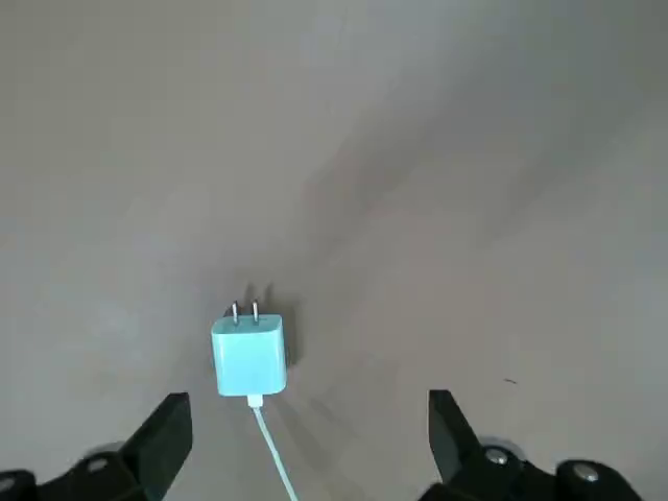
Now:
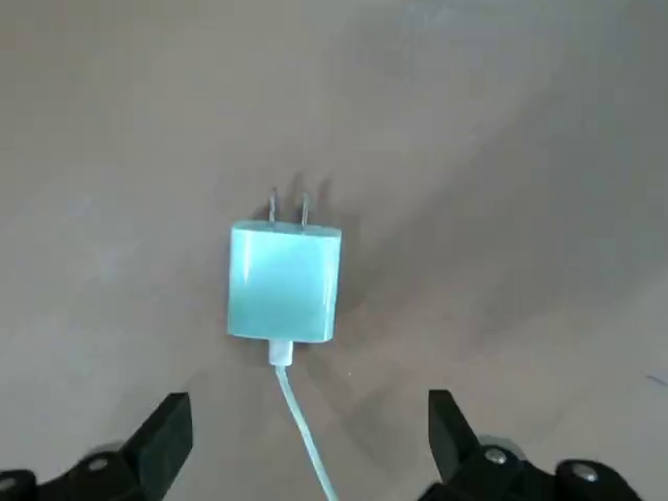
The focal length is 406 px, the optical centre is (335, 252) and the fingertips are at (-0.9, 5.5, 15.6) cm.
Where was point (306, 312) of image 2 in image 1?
[266, 376]
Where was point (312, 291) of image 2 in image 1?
[268, 364]
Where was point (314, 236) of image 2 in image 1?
[262, 332]
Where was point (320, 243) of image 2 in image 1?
[267, 336]
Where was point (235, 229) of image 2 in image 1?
[213, 333]
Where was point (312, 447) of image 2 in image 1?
[279, 463]
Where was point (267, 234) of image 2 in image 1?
[234, 335]
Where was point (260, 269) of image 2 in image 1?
[233, 356]
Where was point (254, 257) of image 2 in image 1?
[228, 348]
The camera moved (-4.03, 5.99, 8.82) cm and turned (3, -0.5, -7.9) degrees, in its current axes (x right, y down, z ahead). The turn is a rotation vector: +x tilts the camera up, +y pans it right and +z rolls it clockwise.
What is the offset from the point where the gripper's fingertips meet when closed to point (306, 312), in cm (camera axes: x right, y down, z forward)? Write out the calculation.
In image 1: (266, 376)
Lens distortion: small
Without the rotation = (266, 376) rotated by (-3, 0.5, 7.9) degrees = (250, 389)
Disparity in y = 389 - 312 = 77 px
Pixels from centre = 389 - 252 = 137 px
Depth = (focal length × move down - pixels from centre × move ahead) / disparity = (406 × 5.99 - 137 × 8.82) / 77 = (2431.94 - 1208.34) / 77 = 1223.6 / 77 = 15.9 cm
Right of the camera = (x - centre x) × depth / focal length = (306 - 335) × 15.9 / 406 = -1.1 cm
Down from the camera = (y - centre y) × depth / focal length = (312 - 252) × 15.9 / 406 = 2.3 cm
From the fingertips = (right, down, depth) - fingertips = (-1.1, 2.3, 15.9) - (-0.9, 5.5, 15.6) = (-0.2, -3.2, 0.3) cm
Would the fingertips close on that exact spot? no
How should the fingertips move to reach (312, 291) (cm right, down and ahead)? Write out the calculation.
In image 1: (268, 364)
Lens distortion: small
Without the rotation = (268, 364) rotated by (-3, 0.5, 7.9) degrees = (254, 377)
Disparity in y = 377 - 291 = 86 px
Pixels from centre = 377 - 252 = 125 px
Depth = (focal length × move down - pixels from centre × move ahead) / disparity = (406 × 5.99 - 125 × 8.82) / 86 = (2431.94 - 1102.5) / 86 = 1329.44 / 86 = 15.5 cm
Right of the camera = (x - centre x) × depth / focal length = (312 - 335) × 15.5 / 406 = -0.9 cm
Down from the camera = (y - centre y) × depth / focal length = (291 - 252) × 15.5 / 406 = 1.5 cm
From the fingertips = (right, down, depth) - fingertips = (-0.9, 1.5, 15.5) - (-0.9, 5.5, 15.6) = (0.0, -4.0, -0.1) cm
Would the fingertips close on that exact spot? no
